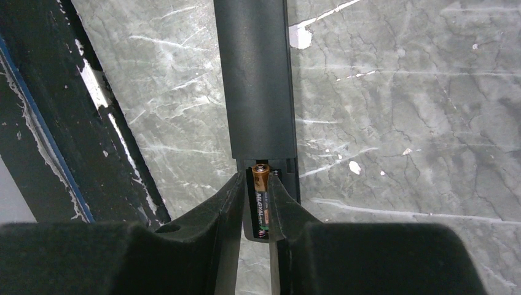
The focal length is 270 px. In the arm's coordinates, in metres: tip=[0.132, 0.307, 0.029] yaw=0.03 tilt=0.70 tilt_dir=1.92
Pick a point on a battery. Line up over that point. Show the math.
Battery: pixel (261, 168)
Where the gripper would land: (255, 179)
Offset right in the picture ≈ 0.003 m
Offset up in the picture ≈ 0.005 m
Picture right, in the arm's axes = (cos(yaw), sin(yaw)) = (cos(0.03), sin(0.03)) = (1.000, 0.030)
Picture up, in the arm's axes = (-sin(yaw), cos(yaw)) = (-0.030, 1.000)
Move = offset right · picture right + offset up · picture up = 0.003 · (1.000, 0.030) + 0.005 · (-0.030, 1.000) = (0.003, 0.005) m
Target = tip + move = (0.132, 0.307) + (0.003, 0.005) = (0.135, 0.312) m
Length of the move = √(0.003² + 0.005²) = 0.006 m
Lined up before the move (within 0.02 m)? 0.006 < 0.02, so yes
